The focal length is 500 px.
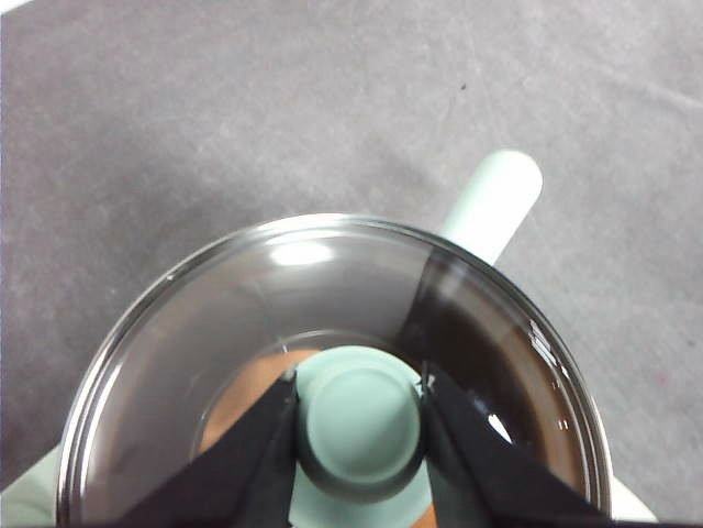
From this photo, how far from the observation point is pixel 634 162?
1.295ft

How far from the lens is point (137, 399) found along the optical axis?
0.15 meters

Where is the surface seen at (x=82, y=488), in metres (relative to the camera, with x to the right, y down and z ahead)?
(-0.077, 0.062, 0.139)

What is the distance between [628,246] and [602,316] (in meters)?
0.06

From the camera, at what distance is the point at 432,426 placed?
10.4cm

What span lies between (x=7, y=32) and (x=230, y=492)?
0.44 metres

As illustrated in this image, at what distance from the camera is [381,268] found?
0.577 ft

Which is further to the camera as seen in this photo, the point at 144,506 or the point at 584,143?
the point at 584,143

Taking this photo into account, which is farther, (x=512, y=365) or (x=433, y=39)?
(x=433, y=39)

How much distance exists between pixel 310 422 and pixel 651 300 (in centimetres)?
32.2

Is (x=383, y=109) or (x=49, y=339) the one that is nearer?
(x=49, y=339)

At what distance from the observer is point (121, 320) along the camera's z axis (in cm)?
15.5

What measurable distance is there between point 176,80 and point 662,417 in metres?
0.41

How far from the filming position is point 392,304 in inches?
7.00

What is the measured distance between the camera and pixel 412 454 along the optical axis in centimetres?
10.6

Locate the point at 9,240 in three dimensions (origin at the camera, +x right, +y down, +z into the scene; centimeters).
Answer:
(-21.7, -1.5, 31.0)

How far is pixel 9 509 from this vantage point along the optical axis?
0.20m
